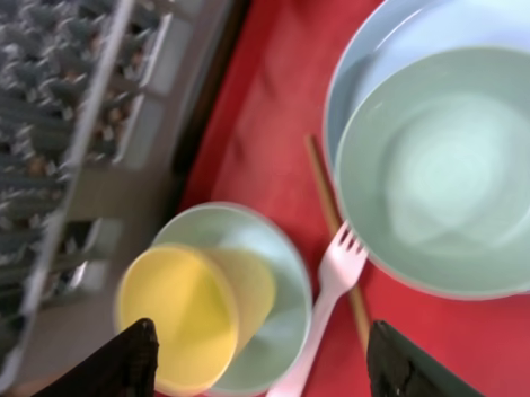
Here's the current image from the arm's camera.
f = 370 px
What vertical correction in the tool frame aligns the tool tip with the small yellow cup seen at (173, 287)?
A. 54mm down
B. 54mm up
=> A
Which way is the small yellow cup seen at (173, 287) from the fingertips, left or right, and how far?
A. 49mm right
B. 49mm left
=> B
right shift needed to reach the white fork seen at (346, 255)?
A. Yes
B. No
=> A
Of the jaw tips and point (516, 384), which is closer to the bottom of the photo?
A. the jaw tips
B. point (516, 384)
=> B
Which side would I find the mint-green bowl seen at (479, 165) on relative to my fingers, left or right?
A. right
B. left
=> A
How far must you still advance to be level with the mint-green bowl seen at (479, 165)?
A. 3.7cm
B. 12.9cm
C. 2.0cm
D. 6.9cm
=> B
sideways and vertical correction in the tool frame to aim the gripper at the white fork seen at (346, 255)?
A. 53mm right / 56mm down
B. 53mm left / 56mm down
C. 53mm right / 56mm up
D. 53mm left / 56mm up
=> A
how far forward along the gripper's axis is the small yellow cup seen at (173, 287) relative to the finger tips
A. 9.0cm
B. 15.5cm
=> A
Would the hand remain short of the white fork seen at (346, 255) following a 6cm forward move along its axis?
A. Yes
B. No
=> A
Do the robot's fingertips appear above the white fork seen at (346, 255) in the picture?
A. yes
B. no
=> B
